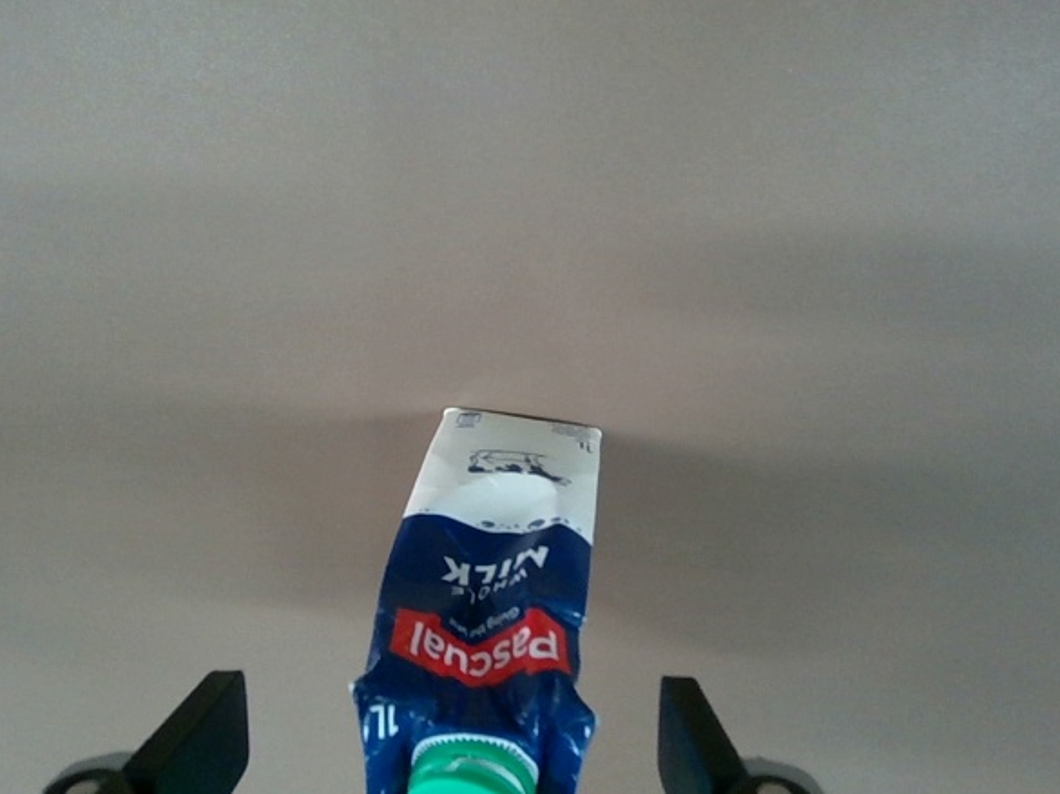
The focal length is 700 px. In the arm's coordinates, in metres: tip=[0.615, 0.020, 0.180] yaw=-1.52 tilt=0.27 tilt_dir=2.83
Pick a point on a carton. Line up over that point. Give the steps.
Carton: at (493, 619)
Going straight down, the gripper lands at: (483, 585)
Gap right in the picture ≈ 0.005 m
Gap up in the picture ≈ -0.001 m
Picture right, in the arm's axes = (cos(yaw), sin(yaw)) = (cos(-1.52), sin(-1.52)) = (0.051, -0.999)
Picture up, in the arm's axes = (-sin(yaw), cos(yaw)) = (0.999, 0.051)
Move = gap right * picture right + gap up * picture up = 0.005 * (0.051, -0.999) + (-0.001) * (0.999, 0.051) = (-0.001, -0.005) m
New position = tip + move = (0.615, 0.020) + (-0.001, -0.005) = (0.614, 0.015) m
Distance to move = sqrt((-0.001)^2 + (-0.005)^2) = 0.005 m
Already lined up (within 0.02 m)? 0.005 < 0.02, so yes
